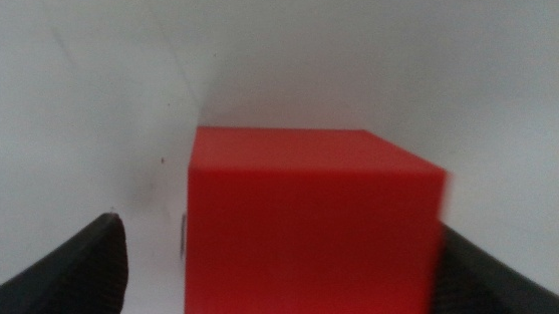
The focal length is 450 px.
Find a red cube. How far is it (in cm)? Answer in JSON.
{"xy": [314, 225], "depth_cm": 9.3}
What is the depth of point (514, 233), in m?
0.139
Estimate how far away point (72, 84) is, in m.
0.118
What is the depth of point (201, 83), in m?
0.121
